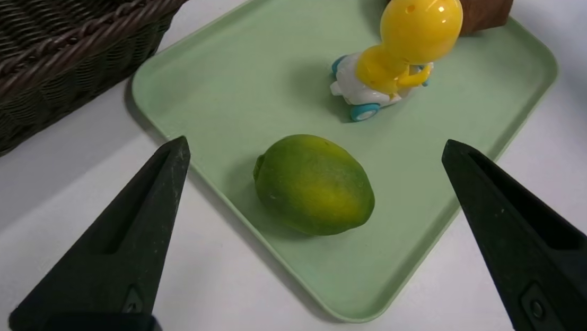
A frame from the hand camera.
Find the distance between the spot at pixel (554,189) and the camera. About 13.0 in
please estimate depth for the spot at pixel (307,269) About 10.1 in
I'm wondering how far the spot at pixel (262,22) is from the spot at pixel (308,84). About 3.1 in
